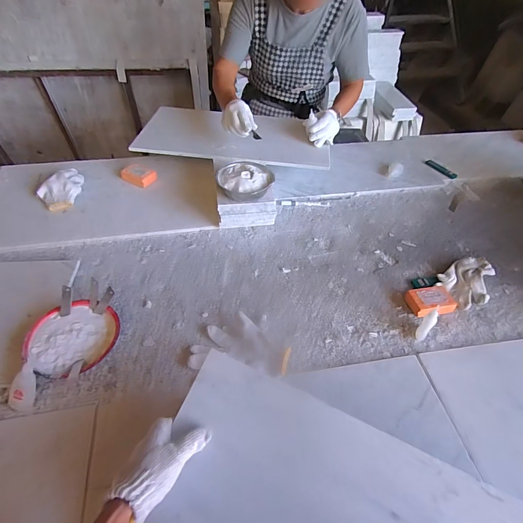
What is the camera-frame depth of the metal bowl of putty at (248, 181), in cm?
92.2
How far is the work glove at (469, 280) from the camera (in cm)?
83.8
